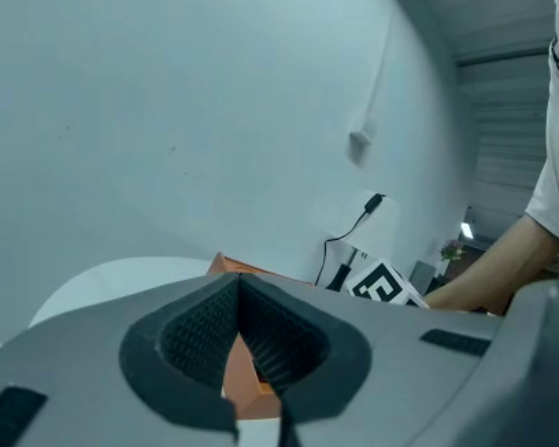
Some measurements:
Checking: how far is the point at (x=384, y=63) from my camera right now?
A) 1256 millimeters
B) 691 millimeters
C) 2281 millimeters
B)
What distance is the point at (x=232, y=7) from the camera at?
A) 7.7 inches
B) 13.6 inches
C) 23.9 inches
B)
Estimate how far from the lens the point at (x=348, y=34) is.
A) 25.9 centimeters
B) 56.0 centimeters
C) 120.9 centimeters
B)
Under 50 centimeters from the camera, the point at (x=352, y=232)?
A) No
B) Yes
A)
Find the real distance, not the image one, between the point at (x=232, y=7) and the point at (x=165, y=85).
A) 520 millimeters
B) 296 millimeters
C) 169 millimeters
B)
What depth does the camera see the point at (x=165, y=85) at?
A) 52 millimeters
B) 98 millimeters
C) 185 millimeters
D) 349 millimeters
D)
